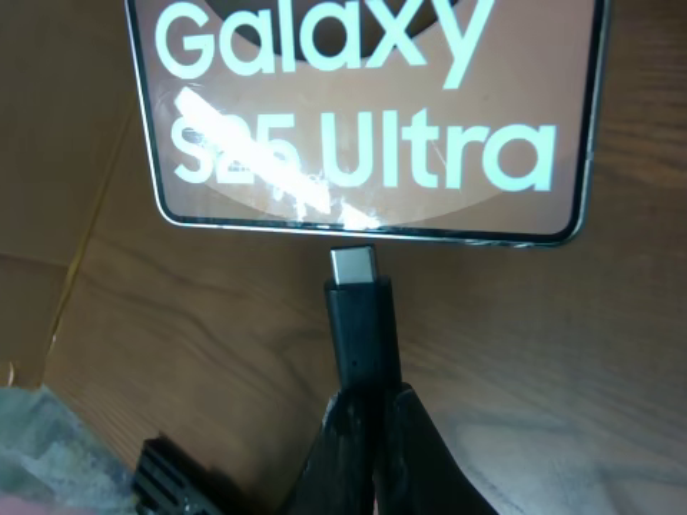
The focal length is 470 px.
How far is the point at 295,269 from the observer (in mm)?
511

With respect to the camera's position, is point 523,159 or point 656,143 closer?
point 523,159

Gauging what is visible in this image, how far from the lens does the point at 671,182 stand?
316 mm

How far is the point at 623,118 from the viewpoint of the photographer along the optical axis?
0.344 metres

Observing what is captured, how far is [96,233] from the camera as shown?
0.800 metres

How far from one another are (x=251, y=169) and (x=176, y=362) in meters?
0.572

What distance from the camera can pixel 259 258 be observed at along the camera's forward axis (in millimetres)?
547

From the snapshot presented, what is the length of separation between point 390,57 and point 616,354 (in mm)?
321

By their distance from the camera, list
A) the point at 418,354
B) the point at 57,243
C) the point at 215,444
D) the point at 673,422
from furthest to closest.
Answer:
the point at 57,243
the point at 215,444
the point at 418,354
the point at 673,422

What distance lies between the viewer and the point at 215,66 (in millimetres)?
78

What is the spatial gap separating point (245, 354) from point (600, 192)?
390 mm

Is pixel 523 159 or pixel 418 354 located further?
pixel 418 354

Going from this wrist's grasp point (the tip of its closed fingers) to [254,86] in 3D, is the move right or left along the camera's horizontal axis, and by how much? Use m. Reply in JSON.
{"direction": "left", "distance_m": 0.018}

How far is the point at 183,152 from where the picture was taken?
8.5 centimetres

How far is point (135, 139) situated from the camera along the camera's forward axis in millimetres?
794

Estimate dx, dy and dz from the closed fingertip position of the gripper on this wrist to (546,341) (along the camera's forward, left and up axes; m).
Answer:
(0.249, -0.149, -0.029)

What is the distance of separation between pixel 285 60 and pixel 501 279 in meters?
0.334

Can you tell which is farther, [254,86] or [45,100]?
[45,100]

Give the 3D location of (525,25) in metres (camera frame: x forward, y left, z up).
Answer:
(0.063, -0.025, 0.032)

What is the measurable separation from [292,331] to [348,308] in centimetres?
40.7

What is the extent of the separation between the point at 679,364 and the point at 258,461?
38.8 centimetres

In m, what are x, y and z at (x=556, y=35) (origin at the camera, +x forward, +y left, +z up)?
(0.063, -0.029, 0.031)

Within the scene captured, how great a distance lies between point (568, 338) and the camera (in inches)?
13.18

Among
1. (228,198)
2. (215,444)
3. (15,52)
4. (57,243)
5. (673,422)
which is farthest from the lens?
(57,243)

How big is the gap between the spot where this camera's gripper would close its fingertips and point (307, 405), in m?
0.386

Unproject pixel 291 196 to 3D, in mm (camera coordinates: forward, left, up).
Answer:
(82, 9, 11)

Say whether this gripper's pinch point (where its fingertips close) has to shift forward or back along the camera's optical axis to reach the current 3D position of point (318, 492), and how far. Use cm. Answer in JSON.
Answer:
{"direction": "back", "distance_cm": 3.3}
